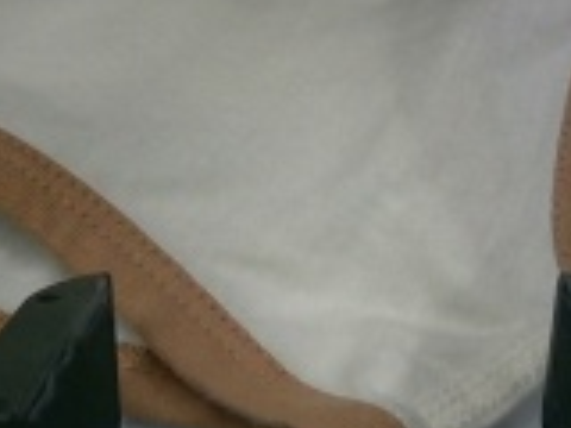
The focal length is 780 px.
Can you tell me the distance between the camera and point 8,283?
0.390ft

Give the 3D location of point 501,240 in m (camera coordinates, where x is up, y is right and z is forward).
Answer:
(-0.005, 0.036, 0.131)

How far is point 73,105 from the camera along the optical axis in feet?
0.453

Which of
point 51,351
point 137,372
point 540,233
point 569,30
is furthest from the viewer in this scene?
point 569,30

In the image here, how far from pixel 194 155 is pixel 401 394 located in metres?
0.054

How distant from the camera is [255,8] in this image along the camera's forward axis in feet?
0.509

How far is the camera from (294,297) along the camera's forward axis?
12.3 cm

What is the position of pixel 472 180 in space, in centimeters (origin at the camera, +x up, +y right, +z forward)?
(0.6, 3.3, 13.8)

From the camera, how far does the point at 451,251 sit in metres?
0.130

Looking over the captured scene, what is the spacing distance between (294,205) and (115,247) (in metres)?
0.031

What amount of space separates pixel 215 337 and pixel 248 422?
0.014 m

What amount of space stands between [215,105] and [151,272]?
0.125 feet

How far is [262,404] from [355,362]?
0.018 meters

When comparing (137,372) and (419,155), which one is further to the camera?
(419,155)

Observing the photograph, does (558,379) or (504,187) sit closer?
(558,379)

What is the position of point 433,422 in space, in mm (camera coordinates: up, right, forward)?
(-30, 21, 109)

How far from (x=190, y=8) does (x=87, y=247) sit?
0.190 feet

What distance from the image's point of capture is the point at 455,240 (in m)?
0.131

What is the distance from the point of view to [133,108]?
13.9 centimetres

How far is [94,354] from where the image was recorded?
0.273 feet

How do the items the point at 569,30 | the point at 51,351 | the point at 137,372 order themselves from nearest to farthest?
the point at 51,351 < the point at 137,372 < the point at 569,30

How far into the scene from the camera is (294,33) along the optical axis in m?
0.153

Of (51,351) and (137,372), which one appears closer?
(51,351)
